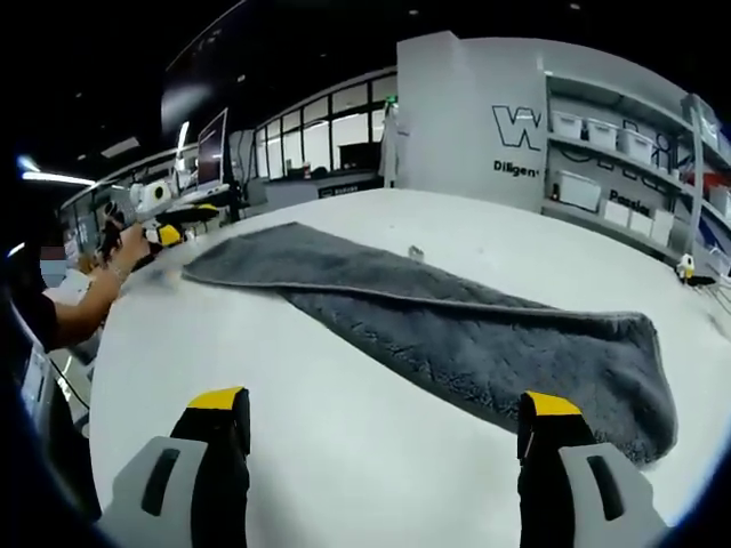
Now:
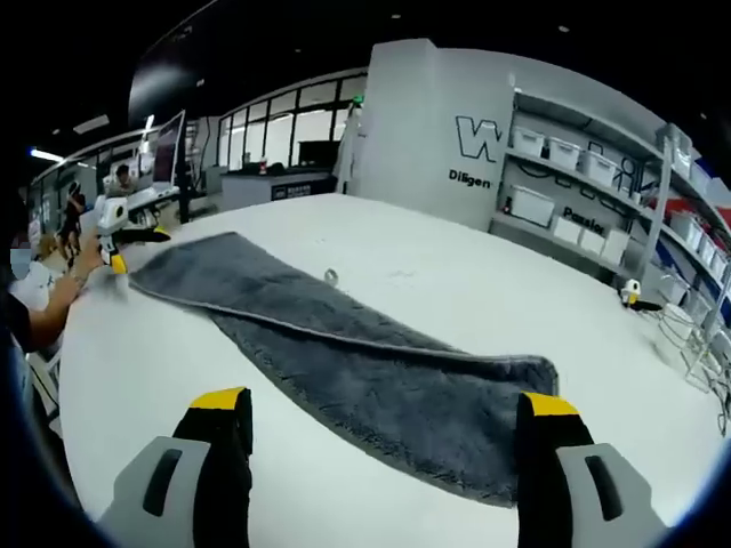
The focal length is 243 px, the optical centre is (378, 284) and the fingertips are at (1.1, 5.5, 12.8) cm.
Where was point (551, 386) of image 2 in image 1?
[652, 344]
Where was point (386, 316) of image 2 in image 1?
[488, 286]
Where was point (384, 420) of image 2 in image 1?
[521, 387]
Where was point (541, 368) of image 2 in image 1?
[641, 325]
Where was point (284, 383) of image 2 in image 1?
[398, 356]
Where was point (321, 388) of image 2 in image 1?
[443, 358]
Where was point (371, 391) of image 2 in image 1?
[500, 357]
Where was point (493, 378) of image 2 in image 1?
[604, 337]
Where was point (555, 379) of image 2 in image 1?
[655, 336]
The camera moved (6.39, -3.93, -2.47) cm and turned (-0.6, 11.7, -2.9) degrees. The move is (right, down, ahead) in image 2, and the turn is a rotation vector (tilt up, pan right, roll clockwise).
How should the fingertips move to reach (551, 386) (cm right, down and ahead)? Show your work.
In image 1: (652, 344)
Lens distortion: too large to triangulate
Depth by eye ≈ 20.1 cm
Right of the camera ≈ 19.1 cm
Down from the camera ≈ 11.3 cm
Offset = (right, down, depth) - fingertips = (19.1, 11.3, 20.1) - (1.1, 5.5, 12.8) = (18.0, 5.8, 7.3) cm
Between the fingers? no
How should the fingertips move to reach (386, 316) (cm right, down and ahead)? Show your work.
In image 1: (488, 286)
Lens distortion: too large to triangulate
Depth by eye ≈ 32.7 cm
Right of the camera = (x - centre x) * depth / focal length = (386 - 378) * 32.7 / 243 = 1.1 cm
Down from the camera = (y - centre y) * depth / focal length = (316 - 284) * 32.7 / 243 = 4.3 cm
Offset = (right, down, depth) - fingertips = (1.1, 4.3, 32.7) - (1.1, 5.5, 12.8) = (0.0, -1.2, 19.9) cm
Between the fingers? no
